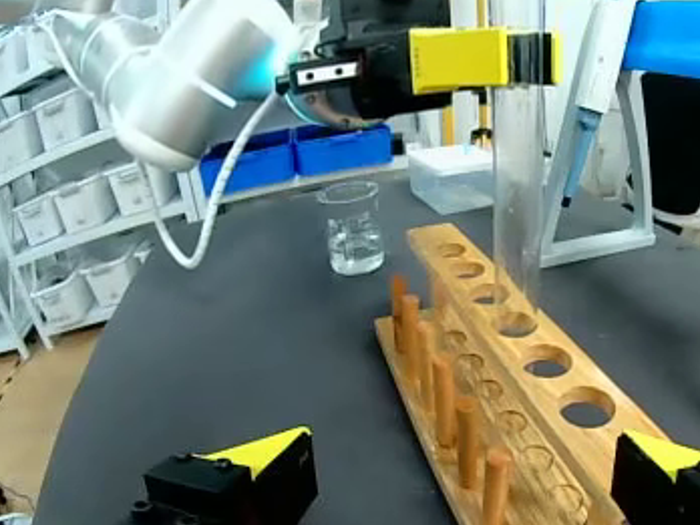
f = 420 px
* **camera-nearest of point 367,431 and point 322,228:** point 367,431
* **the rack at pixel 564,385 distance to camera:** 5.7 in
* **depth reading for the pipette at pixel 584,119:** 11.6 in
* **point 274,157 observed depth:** 68.8 in
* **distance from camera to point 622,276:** 13.8 in
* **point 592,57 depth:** 10.7 in
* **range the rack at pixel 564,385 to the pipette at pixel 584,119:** 9.8 in
